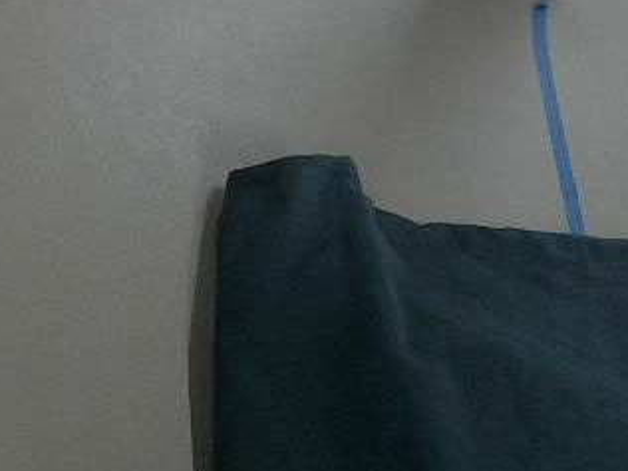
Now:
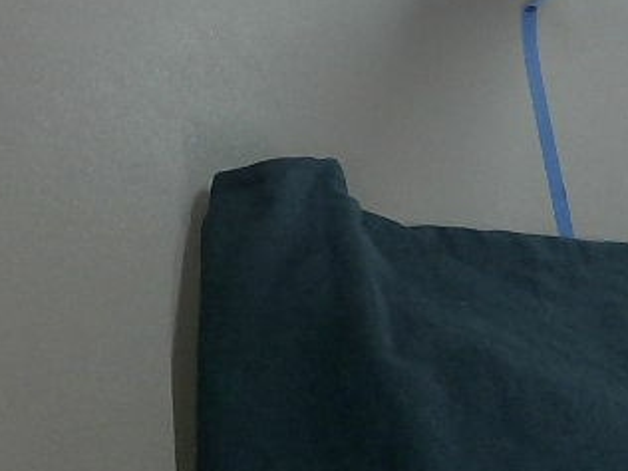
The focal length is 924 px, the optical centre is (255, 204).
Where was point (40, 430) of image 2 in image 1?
[58, 426]
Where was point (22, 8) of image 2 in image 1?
[38, 7]
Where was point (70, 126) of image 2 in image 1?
[86, 124]
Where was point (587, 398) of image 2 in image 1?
[600, 395]
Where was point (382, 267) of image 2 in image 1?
[396, 264]
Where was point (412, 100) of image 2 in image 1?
[424, 98]
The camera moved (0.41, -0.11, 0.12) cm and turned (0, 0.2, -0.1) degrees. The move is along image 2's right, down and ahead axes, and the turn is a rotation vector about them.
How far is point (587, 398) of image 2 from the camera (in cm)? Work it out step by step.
Match in image 1: (600, 395)
Lens distortion: small
With the camera's turn undone = (600, 395) rotated by (0, -0.2, 0.1) degrees = (596, 395)
Disparity in x = 596 − 587 = 9 px, too small to triangulate
Depth ≈ 35.8 cm
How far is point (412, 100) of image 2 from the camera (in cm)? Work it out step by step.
Match in image 1: (424, 98)
Lens distortion: small
With the camera's turn undone = (424, 98) rotated by (0, -0.2, 0.1) degrees = (421, 98)
Disparity in x = 421 − 412 = 9 px, too small to triangulate
Depth ≈ 40.6 cm
